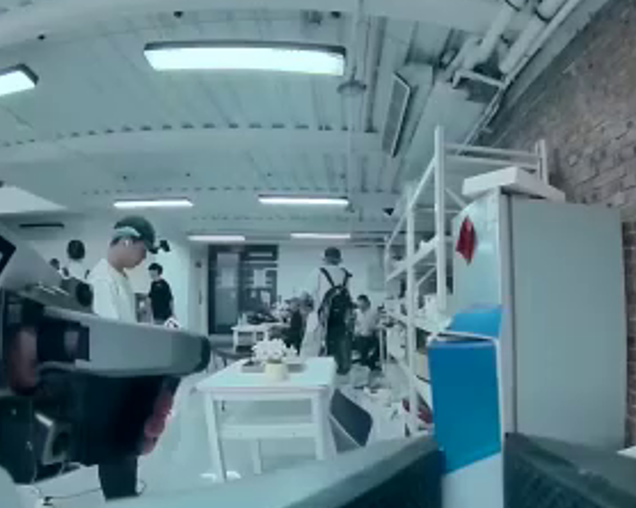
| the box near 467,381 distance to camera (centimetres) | 9 |
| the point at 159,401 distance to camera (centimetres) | 22 |
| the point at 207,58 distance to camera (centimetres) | 198 |
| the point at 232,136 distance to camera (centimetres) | 362 |
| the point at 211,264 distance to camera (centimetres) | 481 |
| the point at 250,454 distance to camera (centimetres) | 243 |
